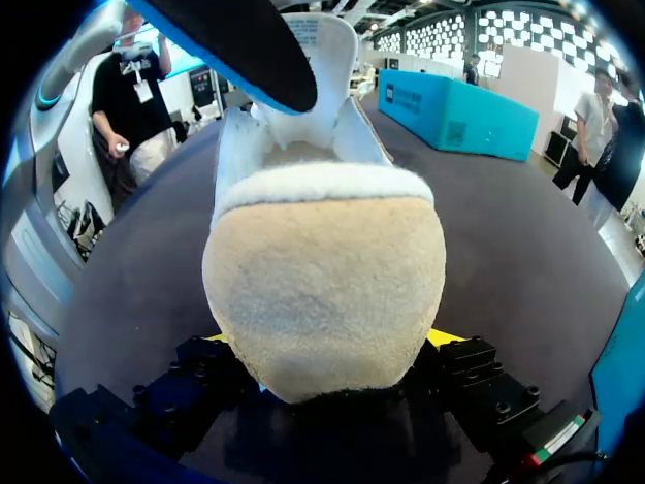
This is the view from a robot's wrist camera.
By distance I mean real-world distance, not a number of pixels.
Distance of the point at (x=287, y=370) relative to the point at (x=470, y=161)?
0.409 m

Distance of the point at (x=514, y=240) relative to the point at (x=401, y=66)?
5.453 m

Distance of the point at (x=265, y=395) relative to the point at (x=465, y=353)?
0.110 m

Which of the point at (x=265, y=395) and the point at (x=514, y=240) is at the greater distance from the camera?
the point at (x=514, y=240)

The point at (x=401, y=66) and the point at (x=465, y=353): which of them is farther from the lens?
the point at (x=401, y=66)

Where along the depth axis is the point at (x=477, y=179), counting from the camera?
0.259 m

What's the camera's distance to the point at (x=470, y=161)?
0.302 m

